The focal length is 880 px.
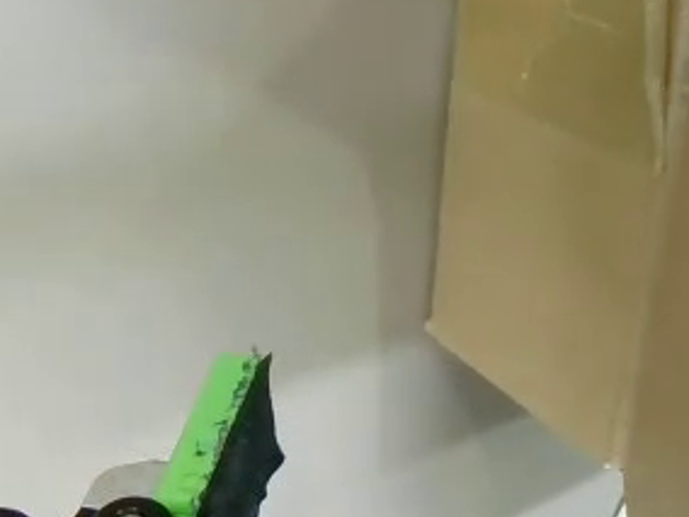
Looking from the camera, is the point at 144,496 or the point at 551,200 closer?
the point at 144,496

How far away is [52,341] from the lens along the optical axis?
262 mm

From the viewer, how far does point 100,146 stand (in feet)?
0.809

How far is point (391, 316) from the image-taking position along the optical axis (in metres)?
0.331

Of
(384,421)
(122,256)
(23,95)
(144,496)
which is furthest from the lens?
(384,421)

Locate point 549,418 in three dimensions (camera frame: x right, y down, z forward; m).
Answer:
(0.067, 0.054, 0.285)

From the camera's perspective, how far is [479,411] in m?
0.381

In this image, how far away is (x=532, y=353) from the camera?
28.5 centimetres

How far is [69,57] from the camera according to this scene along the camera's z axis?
23.1 centimetres

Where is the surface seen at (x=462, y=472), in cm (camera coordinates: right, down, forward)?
(5.2, 9.8, 39.2)

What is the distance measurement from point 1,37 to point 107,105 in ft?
0.123

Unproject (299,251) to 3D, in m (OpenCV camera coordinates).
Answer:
(-0.015, -0.002, 0.297)

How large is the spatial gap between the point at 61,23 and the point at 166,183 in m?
0.059

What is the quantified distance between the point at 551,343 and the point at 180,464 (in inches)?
7.13

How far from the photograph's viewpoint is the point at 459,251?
1.026 ft

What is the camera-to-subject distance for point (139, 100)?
247mm

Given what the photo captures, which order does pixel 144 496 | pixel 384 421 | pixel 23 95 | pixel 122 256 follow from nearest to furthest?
pixel 144 496
pixel 23 95
pixel 122 256
pixel 384 421

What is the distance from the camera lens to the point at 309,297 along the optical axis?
30.6 centimetres

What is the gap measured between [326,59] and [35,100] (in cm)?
9.2

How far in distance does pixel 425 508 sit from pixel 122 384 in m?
0.169

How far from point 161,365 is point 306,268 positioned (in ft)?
0.195

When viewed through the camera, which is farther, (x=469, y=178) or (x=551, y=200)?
(x=469, y=178)
